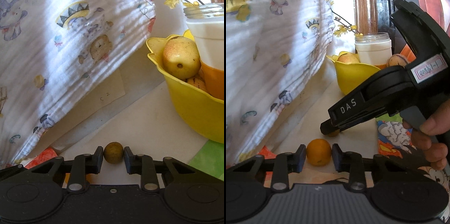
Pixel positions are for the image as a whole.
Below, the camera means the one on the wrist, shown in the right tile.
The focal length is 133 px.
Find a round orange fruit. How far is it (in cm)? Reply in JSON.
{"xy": [319, 152], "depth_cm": 15.1}
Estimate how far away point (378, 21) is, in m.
0.468
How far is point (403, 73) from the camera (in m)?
0.077
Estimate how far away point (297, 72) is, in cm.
16.8
